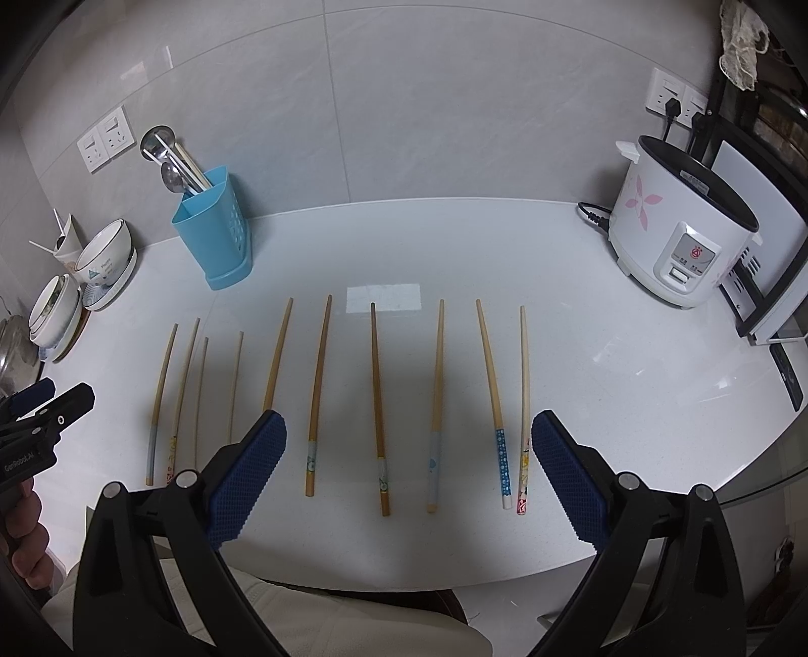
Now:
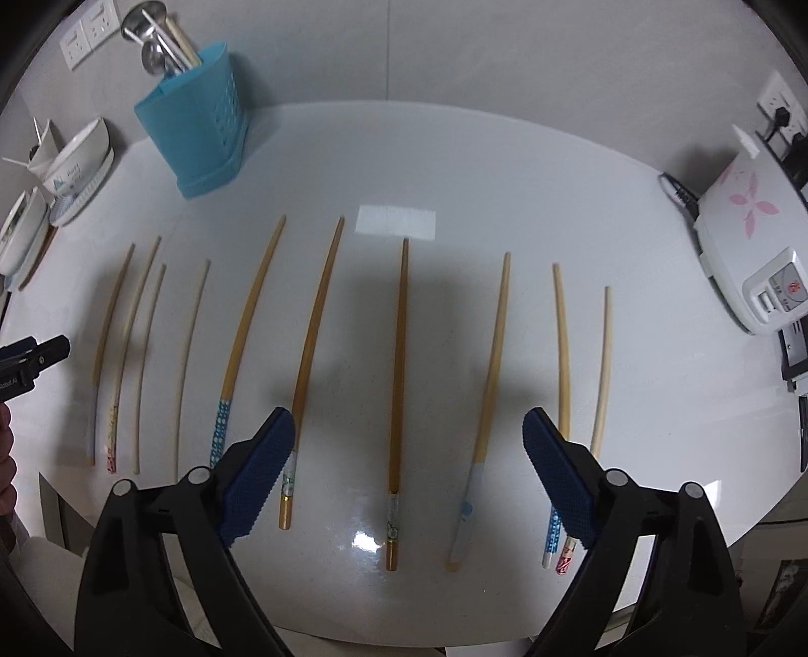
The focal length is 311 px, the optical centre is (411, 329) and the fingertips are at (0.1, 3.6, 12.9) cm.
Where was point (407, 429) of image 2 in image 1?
[387, 417]
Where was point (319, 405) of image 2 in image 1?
[328, 411]
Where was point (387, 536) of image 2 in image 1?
[380, 489]
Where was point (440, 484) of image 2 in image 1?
[412, 449]
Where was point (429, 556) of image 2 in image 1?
[413, 502]
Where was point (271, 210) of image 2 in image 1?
[280, 295]
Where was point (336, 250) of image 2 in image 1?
[330, 318]
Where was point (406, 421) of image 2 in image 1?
[385, 412]
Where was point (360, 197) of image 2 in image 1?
[345, 279]
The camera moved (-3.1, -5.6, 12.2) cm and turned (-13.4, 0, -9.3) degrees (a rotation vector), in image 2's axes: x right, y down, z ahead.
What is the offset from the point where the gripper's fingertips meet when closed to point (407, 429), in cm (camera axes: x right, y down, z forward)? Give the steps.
Same point in image 1: (387, 417)
Lens distortion: small
Without the rotation = (387, 417) rotated by (13.4, 0, 9.3) degrees = (380, 338)
Shift in y = 338 - 429 = -91 px
Pixels from centre = 338 - 329 = 9 px
Depth = (focal length · move down - pixels from centre · move ahead) / shift = (311 · (-5.6) - 9 · 12.2) / (-91) = (-1741.6 - 109.8) / (-91) = -1851.4 / (-91) = 20.3 cm
Right of the camera ≈ -0.2 cm
Down from the camera ≈ 6.8 cm
Offset = (right, down, depth) - fingertips = (-0.2, 6.8, 20.3) - (0.1, 3.6, 12.9) = (-0.3, 3.2, 7.4) cm
Between the fingers? no
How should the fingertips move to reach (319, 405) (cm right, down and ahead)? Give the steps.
Same point in image 1: (328, 411)
Lens distortion: small
Without the rotation = (328, 411) rotated by (13.4, 0, 9.3) degrees = (324, 323)
Shift in y = 323 - 405 = -82 px
Pixels from centre = 323 - 329 = -6 px
Depth = (focal length · move down - pixels from centre · move ahead) / shift = (311 · (-5.6) - (-6) · 12.2) / (-82) = (-1741.6 - (-73.2)) / (-82) = -1668.4 / (-82) = 20.3 cm
Right of the camera ≈ -6.4 cm
Down from the camera ≈ 5.3 cm
Offset = (right, down, depth) - fingertips = (-6.4, 5.3, 20.3) - (0.1, 3.6, 12.9) = (-6.5, 1.7, 7.4) cm
Between the fingers? no
